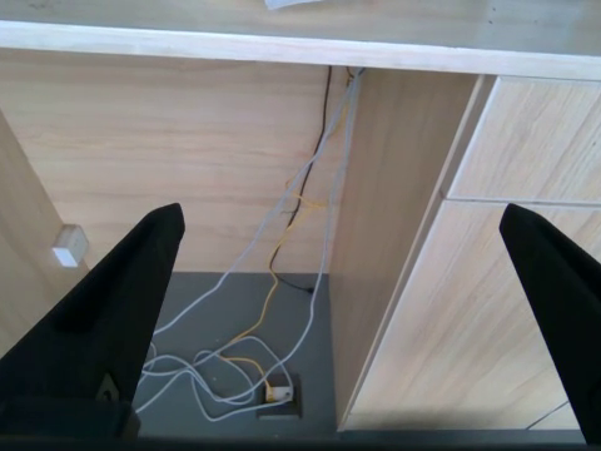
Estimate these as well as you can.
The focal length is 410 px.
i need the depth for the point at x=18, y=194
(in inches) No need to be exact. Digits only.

40

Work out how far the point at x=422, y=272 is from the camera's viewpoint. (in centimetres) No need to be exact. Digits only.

49

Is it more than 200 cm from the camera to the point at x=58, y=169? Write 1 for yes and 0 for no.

0

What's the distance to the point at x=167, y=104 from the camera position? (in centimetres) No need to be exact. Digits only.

95

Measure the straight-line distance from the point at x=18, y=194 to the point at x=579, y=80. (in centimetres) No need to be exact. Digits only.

113

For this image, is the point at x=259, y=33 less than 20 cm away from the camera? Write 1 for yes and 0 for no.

0

